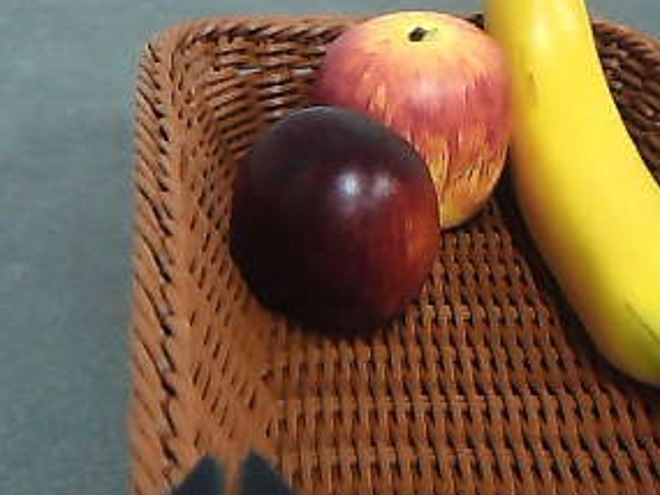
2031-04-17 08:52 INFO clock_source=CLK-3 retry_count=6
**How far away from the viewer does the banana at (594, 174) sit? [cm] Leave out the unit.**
34

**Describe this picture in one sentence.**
A brown wicker basket on a grey surface holds a banana, a red and yellow apple, and a round dark red-purple fruit, with two dark gripper tips at the bottom edge.

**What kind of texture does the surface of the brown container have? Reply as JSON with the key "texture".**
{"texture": "woven"}

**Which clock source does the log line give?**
The clock source is CLK-3.

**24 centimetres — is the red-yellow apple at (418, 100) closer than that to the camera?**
No.

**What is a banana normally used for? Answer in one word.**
Eating

